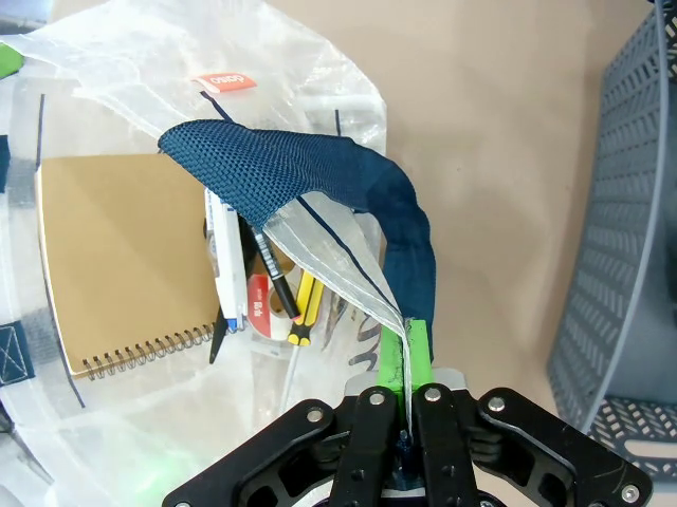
Tell me: point 580,302 or point 633,300, which is nearer the camera?
Answer:
Point 633,300.
Where along the depth axis is point 545,220, counting from the camera?
Answer:
21.0 centimeters.
Estimate the real-world distance between point 545,220 and point 633,300.
Answer:
9.5 centimeters.
Give me the direct distance from point 366,77 to point 628,352.
Answer:
24.3 centimeters.
How far off is point 366,77 from whoever took this picture?
Answer:
21.8 centimeters.
quick q: point 345,68 under 40 centimeters from the cam? Answer yes or no.
Answer:
Yes.
Could you check if point 480,299 is closer to the camera than 10 centimeters? Answer yes or no.
Answer:
No.
